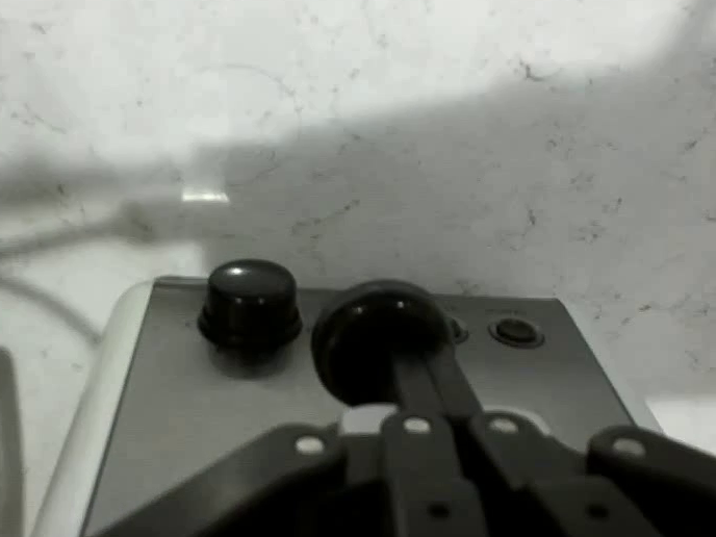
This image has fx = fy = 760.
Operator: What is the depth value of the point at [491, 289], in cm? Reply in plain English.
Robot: The depth of the point at [491, 289] is 27.9cm.
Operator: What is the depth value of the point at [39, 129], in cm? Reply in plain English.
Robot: The depth of the point at [39, 129] is 23.5cm.
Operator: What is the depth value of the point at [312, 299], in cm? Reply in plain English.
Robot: The depth of the point at [312, 299] is 23.7cm.
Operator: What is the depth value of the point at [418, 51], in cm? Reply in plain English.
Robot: The depth of the point at [418, 51] is 23.7cm.
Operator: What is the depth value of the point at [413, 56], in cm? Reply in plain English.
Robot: The depth of the point at [413, 56] is 23.7cm.
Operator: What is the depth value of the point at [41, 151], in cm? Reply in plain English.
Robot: The depth of the point at [41, 151] is 23.8cm.
